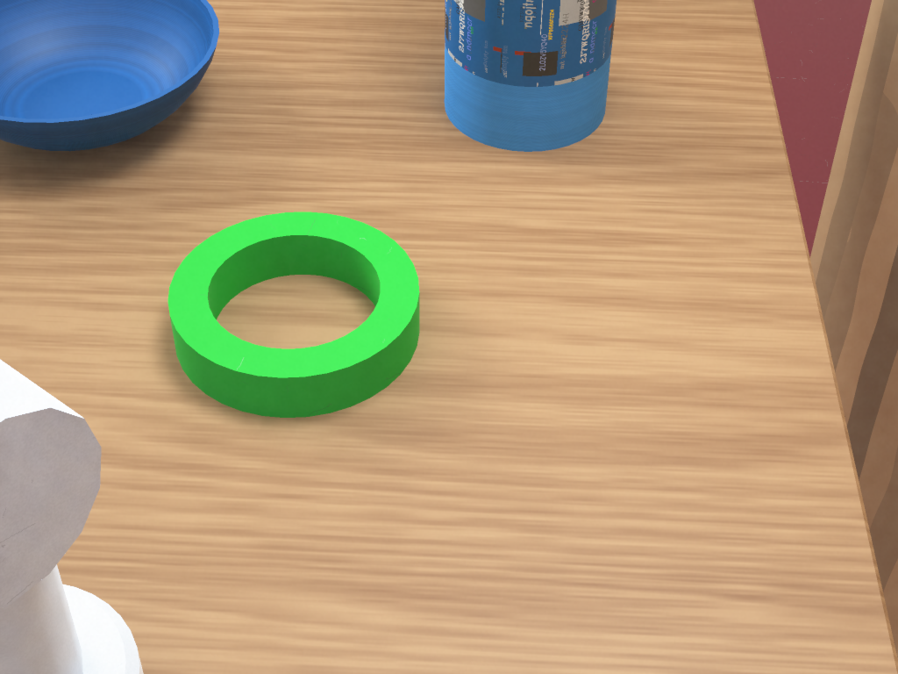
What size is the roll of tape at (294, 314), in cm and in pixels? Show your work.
Actual span ≈ 10.7 cm
Opposite edges: (171, 321), (418, 308)
Span in pixels = √((418 - 171)² + (321 - 308)²) = 247 px
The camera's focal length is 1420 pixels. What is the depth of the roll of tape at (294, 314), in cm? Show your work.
Depth = focal length × actual span / span in pixels = 1420 × 10.7 / 247 = 61.5 cm
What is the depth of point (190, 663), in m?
0.514
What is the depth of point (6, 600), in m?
0.393
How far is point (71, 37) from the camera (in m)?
0.797
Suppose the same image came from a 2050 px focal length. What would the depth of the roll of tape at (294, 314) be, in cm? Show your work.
Depth = focal length × actual span / span in pixels = 2050 × 10.7 / 247 = 88.8 cm
